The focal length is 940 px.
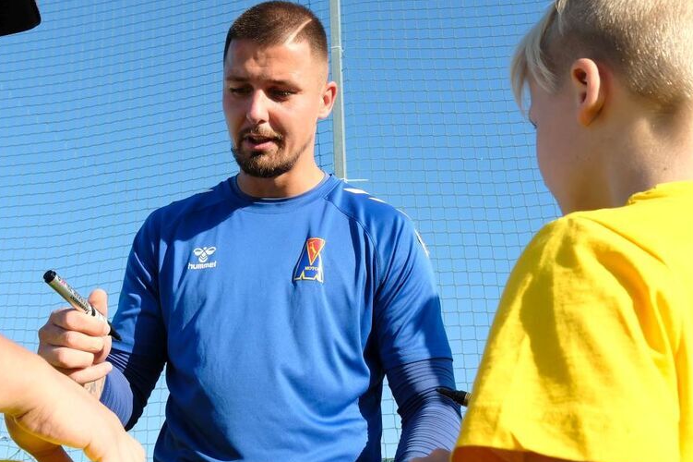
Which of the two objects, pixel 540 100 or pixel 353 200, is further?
pixel 353 200

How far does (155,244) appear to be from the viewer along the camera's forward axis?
2.32m

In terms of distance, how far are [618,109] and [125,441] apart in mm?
724

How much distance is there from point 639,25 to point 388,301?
1152mm

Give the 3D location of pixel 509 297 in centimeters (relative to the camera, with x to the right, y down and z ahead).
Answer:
(15, 6, 88)

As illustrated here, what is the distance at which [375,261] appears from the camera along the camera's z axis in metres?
2.15

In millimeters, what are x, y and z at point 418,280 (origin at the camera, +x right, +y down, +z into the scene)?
(164, 112, 2157)

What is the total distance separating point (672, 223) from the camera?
0.87m

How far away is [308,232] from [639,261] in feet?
4.73

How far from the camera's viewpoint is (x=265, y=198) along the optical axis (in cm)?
235

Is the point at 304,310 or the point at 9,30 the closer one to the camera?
the point at 9,30

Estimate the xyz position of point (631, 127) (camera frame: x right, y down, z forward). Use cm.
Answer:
(31, -11, 102)

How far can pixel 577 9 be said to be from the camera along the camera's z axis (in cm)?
111

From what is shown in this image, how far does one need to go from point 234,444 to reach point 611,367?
126 centimetres

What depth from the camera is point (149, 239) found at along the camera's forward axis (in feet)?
7.67

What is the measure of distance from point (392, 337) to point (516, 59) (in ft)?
3.13

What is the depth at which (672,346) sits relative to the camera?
31.5 inches

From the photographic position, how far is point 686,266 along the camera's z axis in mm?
829

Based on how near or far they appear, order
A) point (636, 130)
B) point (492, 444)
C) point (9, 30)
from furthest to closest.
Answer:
point (9, 30) > point (636, 130) > point (492, 444)

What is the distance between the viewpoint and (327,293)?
82.1 inches

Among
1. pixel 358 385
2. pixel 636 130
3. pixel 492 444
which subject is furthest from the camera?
pixel 358 385

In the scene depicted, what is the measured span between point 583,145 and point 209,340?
1182 millimetres

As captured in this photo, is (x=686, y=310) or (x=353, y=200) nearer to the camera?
(x=686, y=310)
